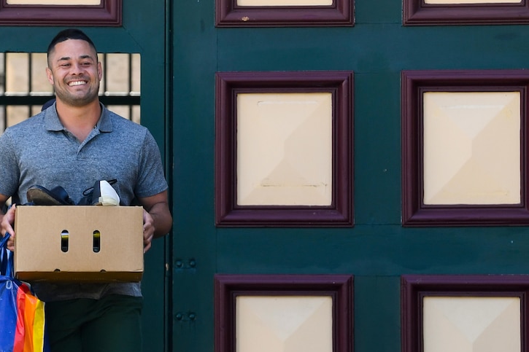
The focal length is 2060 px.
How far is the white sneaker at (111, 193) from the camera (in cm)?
724.2
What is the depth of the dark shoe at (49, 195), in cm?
725.8
